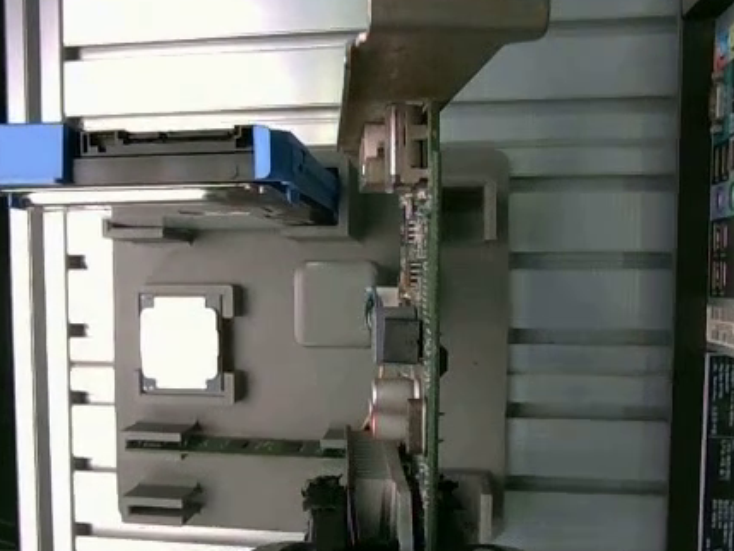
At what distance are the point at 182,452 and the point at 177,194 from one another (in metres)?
0.173

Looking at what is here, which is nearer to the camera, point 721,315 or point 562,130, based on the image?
point 721,315

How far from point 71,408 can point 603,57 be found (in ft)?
1.160

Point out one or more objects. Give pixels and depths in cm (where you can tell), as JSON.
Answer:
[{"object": "blue carrier", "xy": [166, 166], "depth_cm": 21.8}, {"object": "tray", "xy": [276, 391], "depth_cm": 36.7}, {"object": "gpu", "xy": [423, 319]}, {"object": "pale metal bracket", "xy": [432, 23], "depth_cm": 9.5}]

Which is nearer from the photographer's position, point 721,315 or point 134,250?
point 721,315

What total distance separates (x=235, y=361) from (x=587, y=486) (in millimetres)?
200

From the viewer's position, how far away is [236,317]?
36.9cm

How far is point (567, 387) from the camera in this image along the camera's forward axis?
0.353 meters

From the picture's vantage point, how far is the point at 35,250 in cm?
39.1

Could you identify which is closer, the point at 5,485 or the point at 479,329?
the point at 479,329

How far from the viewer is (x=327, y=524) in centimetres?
12.4

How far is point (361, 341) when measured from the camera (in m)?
0.220

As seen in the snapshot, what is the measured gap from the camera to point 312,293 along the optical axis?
0.727 feet

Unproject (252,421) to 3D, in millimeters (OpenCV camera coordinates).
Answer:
(-64, 81, 368)

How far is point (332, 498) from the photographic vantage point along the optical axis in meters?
0.136

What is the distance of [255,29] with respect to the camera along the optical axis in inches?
14.71

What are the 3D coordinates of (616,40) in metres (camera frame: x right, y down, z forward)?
(0.126, -0.118, 0.349)

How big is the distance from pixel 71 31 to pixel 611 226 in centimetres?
32.0
